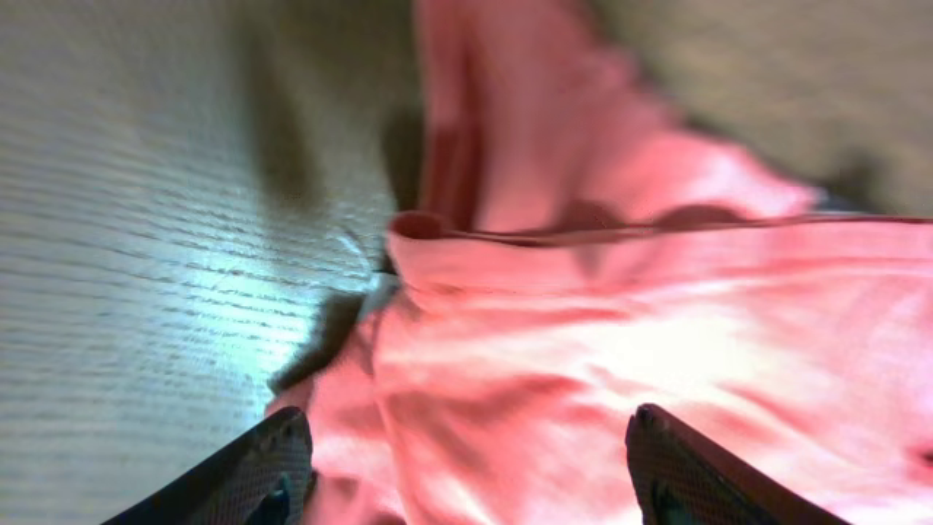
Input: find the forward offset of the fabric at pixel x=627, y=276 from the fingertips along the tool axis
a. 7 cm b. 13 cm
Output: a.
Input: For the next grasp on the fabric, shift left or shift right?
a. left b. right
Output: b.
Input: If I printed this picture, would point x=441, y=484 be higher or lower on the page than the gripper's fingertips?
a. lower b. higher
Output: a.
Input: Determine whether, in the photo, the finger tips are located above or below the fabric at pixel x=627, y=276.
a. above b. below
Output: b.
